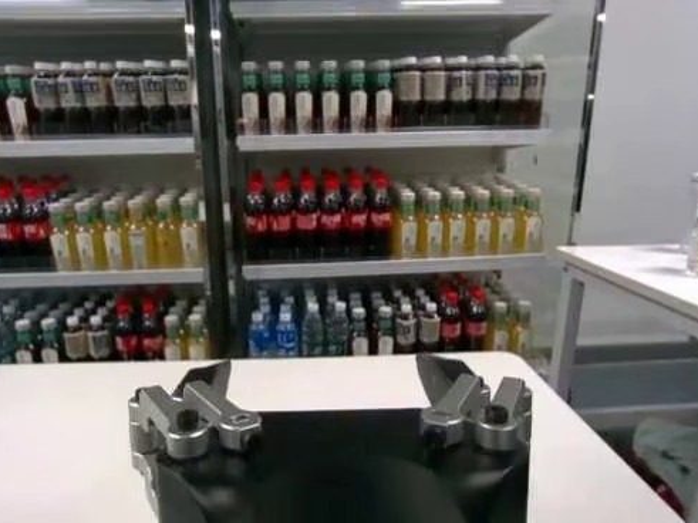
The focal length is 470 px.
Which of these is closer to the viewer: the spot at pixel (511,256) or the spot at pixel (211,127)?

the spot at pixel (211,127)

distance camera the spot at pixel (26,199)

1.24m

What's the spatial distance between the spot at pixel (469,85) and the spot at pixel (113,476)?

1.27m

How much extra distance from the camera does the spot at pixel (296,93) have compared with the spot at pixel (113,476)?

0.88m

